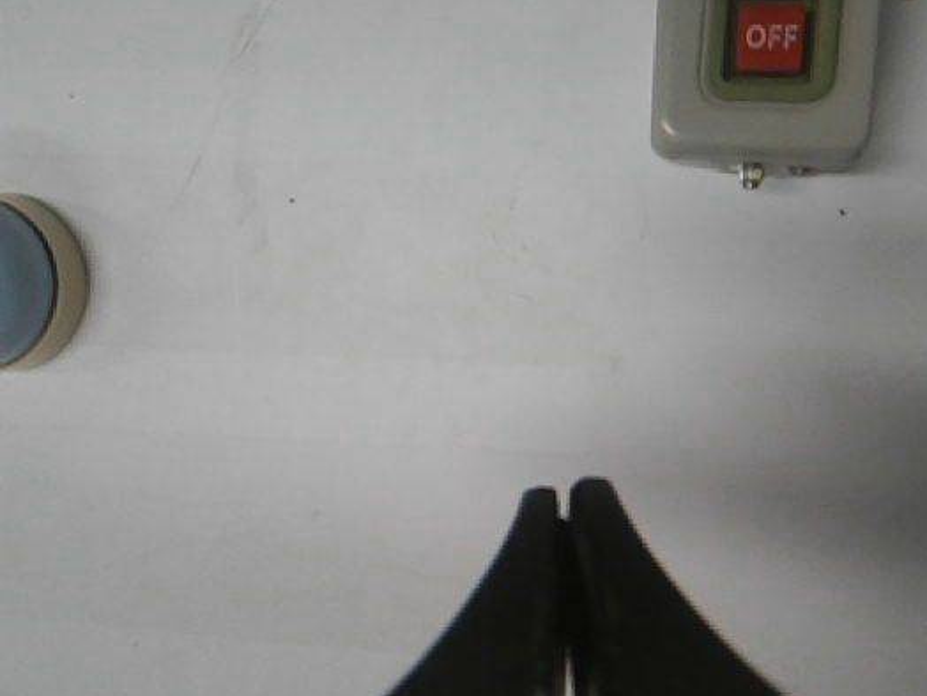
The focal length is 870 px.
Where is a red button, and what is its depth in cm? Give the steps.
Pixel: (772, 29)
Opposite edges: (736, 38), (805, 38)
Size in pixels = 805 - 736 = 69 px
Real size ≈ 1.8 cm
Depth = focal length × real size / size in pixels = 870 × 1.8 / 69 = 22.7 cm
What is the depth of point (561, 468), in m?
0.297
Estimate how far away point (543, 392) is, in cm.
29.6
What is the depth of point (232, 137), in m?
0.300
